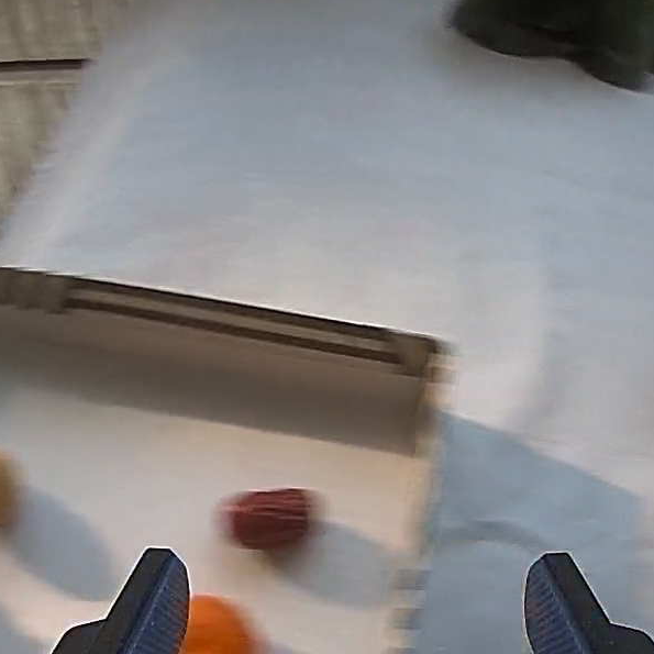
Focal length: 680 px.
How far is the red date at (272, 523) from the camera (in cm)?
19.4
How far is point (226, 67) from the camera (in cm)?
32.5
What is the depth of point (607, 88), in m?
0.334
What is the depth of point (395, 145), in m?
0.296
